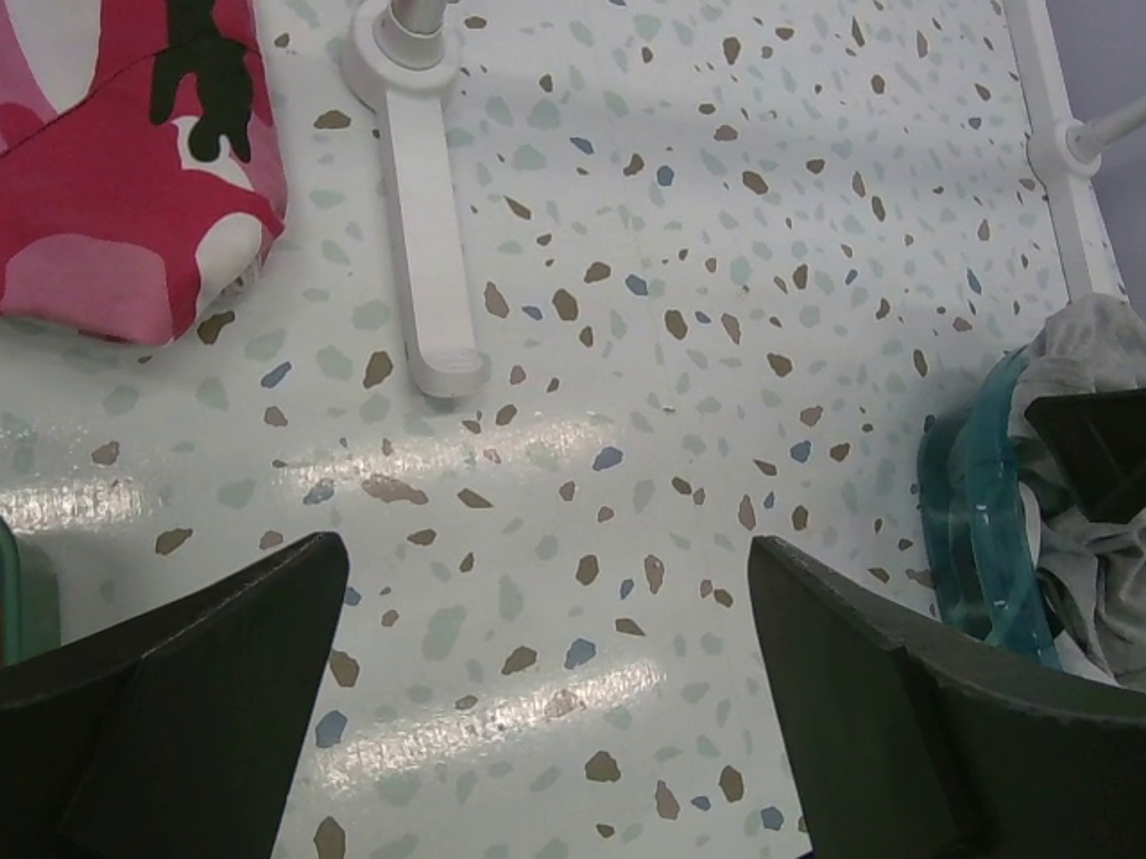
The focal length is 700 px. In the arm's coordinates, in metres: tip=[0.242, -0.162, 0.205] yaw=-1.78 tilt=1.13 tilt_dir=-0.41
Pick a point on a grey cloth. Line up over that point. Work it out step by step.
Grey cloth: pixel (1087, 349)
Spot straight below the gripper: (399, 582)
Error right in the image ≈ 0.364 m
Error up in the image ≈ 0.133 m
Image right, in the arm's axes = (cos(yaw), sin(yaw)) = (cos(-1.78), sin(-1.78)) = (-0.208, -0.978)
Image up, in the arm's axes = (-sin(yaw), cos(yaw)) = (0.978, -0.208)
Move = error right · image right + error up · image up = 0.364 · (-0.208, -0.978) + 0.133 · (0.978, -0.208) = (0.054, -0.384) m
Target = tip + move = (0.242, -0.162) + (0.054, -0.384) = (0.296, -0.546) m
Length of the move = √(0.054² + (-0.384)²) = 0.388 m
Lined up already (within 0.02 m)? 0.388 ≥ 0.02, so no
